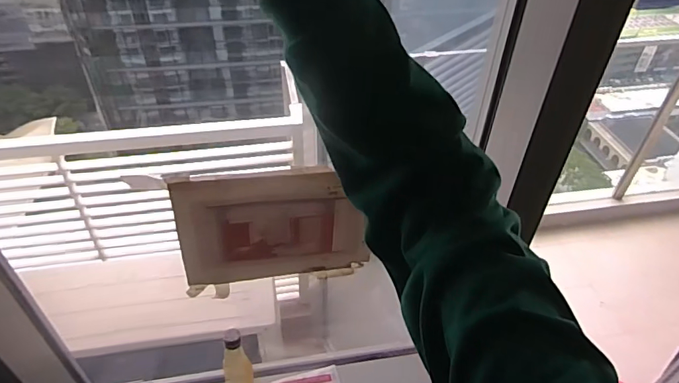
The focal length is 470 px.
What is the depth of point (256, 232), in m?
0.707
